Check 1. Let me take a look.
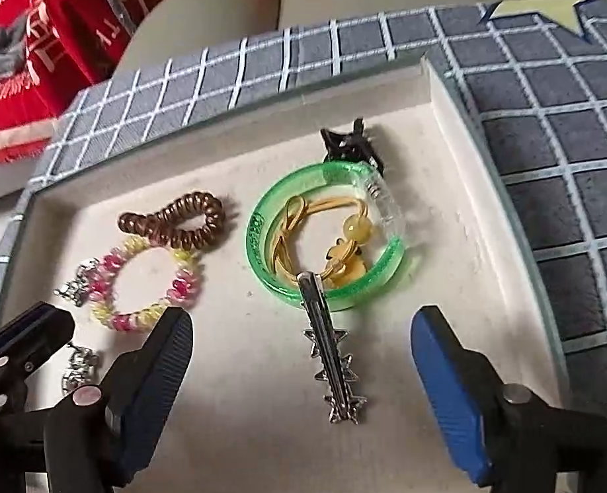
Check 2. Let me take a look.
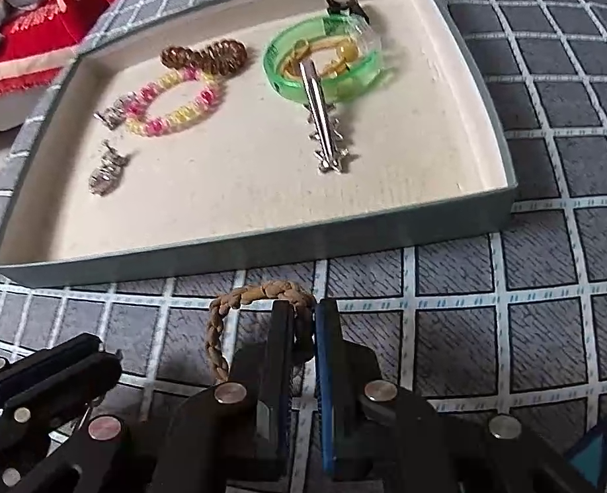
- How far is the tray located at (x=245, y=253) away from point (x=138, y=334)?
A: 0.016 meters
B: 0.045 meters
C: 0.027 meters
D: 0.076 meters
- D
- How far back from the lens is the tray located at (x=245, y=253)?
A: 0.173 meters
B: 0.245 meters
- A
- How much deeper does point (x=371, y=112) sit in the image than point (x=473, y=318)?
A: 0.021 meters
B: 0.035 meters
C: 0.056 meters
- C
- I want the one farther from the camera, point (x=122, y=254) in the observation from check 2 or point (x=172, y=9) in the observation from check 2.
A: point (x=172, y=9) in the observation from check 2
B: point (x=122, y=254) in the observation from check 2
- A
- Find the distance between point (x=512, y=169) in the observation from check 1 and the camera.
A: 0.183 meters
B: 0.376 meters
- A
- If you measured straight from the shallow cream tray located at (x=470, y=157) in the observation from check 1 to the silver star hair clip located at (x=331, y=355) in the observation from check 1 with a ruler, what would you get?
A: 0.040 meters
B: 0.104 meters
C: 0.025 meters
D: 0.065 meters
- B
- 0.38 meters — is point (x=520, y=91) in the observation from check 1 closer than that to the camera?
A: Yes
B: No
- A
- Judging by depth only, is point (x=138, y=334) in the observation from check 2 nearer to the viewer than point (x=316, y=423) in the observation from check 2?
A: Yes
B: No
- B
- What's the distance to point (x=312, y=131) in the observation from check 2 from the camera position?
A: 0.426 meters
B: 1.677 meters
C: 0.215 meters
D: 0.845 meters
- C
